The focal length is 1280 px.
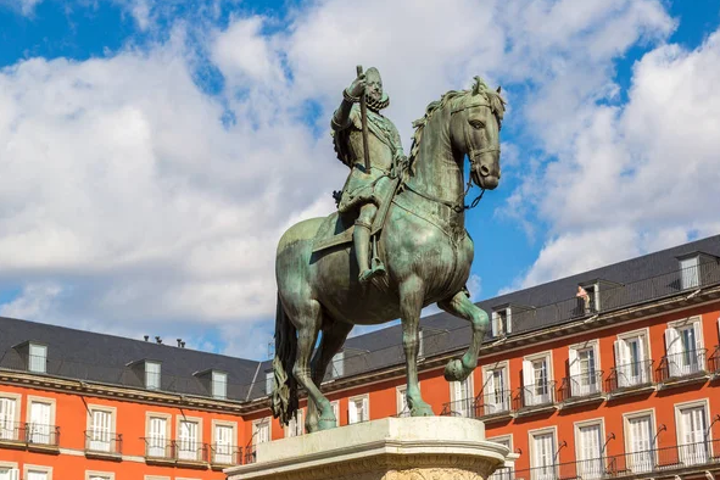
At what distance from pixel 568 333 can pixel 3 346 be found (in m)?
28.8

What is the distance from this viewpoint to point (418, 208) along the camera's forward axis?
1156cm

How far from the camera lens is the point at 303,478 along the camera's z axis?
1165 cm

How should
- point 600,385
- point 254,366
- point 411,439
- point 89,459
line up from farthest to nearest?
point 254,366, point 89,459, point 600,385, point 411,439

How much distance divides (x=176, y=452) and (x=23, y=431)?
915 centimetres

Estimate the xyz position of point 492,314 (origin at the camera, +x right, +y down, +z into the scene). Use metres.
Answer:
(6.47, 3.65, 62.36)

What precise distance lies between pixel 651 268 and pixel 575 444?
29.4ft

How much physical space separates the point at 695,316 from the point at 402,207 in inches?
1689

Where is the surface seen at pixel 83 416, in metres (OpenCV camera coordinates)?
(-14.15, 9.01, 65.51)

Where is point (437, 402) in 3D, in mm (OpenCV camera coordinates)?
(3746, 7814, 61487)

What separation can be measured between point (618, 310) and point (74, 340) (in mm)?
30395

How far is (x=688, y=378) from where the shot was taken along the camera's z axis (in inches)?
2039

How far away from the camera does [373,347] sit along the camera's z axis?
69681 millimetres

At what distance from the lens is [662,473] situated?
169 ft

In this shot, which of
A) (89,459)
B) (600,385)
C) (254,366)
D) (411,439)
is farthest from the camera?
(254,366)

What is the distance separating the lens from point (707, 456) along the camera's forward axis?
50.2m

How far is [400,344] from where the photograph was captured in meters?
64.1

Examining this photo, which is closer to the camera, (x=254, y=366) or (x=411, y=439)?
(x=411, y=439)

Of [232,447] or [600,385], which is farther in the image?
[232,447]

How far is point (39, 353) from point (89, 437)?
500cm

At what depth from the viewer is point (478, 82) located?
455 inches

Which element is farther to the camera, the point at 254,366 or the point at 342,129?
the point at 254,366

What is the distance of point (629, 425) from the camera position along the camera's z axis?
53.9 m
